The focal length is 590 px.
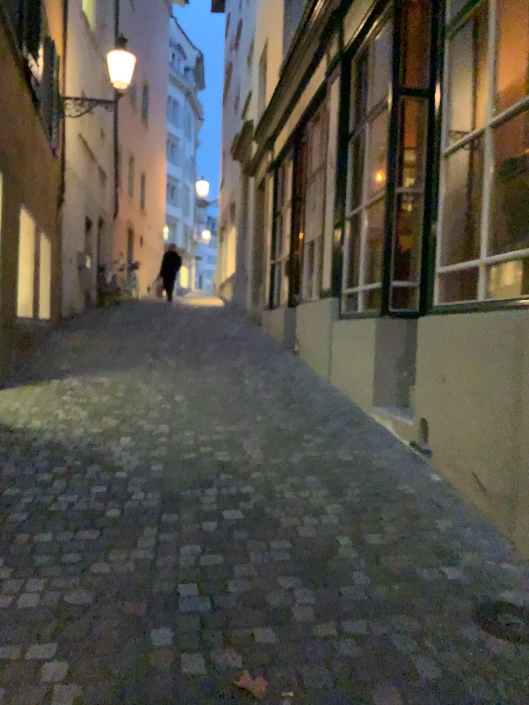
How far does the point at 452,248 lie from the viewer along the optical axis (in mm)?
3660

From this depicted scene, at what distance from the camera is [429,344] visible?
3.70 meters

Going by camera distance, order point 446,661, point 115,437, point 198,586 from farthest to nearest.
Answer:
point 115,437, point 198,586, point 446,661

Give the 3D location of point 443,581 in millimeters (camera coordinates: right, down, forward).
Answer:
(710, 932, 2334)

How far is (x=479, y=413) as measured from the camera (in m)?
3.03

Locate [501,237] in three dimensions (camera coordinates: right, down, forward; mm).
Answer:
(1268, -575, 3156)

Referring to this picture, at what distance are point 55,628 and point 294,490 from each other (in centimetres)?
145

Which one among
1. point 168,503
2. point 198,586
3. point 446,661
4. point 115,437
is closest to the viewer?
point 446,661

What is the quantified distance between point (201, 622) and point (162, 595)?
0.69ft

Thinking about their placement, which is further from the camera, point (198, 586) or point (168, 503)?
point (168, 503)

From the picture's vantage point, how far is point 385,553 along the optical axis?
2508 millimetres

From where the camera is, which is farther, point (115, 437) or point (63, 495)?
point (115, 437)

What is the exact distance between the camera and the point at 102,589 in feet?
7.23

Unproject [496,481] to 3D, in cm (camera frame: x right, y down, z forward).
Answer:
(112, 66, 286)

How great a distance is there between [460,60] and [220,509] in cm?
303

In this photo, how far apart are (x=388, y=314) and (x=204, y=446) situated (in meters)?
2.06

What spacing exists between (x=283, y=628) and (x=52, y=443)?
2215 millimetres

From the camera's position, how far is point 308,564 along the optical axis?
242 cm

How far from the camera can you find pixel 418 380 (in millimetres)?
3832

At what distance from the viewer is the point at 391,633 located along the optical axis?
1995 mm

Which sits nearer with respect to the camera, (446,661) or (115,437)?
(446,661)

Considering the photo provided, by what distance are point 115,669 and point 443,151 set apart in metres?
3.34

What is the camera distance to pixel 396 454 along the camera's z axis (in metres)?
3.73
